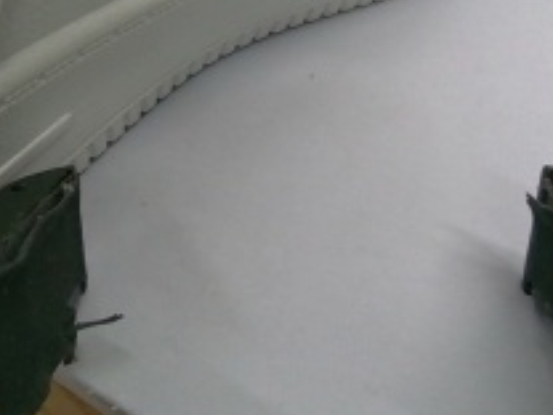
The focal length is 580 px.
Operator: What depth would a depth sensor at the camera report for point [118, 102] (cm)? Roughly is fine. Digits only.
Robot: 11
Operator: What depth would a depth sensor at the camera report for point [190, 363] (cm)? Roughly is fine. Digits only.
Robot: 10
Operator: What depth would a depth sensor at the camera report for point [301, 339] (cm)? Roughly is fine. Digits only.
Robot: 10
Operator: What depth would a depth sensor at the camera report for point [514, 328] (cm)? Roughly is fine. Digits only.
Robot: 10
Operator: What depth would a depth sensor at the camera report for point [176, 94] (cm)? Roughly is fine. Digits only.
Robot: 13
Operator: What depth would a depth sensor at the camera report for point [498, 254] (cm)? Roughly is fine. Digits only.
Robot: 11
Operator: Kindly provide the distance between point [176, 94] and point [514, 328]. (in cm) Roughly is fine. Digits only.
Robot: 8
